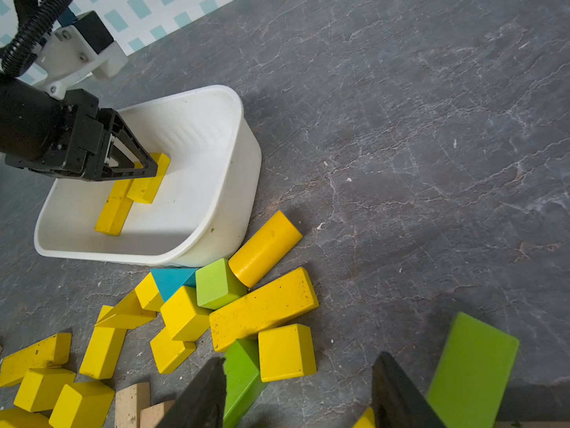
**To keep a tool well away from the yellow cube @ (285, 352), on which side of the long yellow bar should it wait, left or right in the image?**
Left.

**In a mirrored, selfie-style preview of this shot, which way from the long yellow bar is the yellow cube @ (285, 352): left or right?**
Left.

**If detections are sorted by top-left-origin y in descending order, which comes first, the long yellow bar or the yellow cube @ (285, 352)?**
The yellow cube.

**Viewing this photo on a small screen that starts at the top and scrolls down, which of the long yellow bar or the yellow cube @ (285, 352) comes into view last?**
The yellow cube.

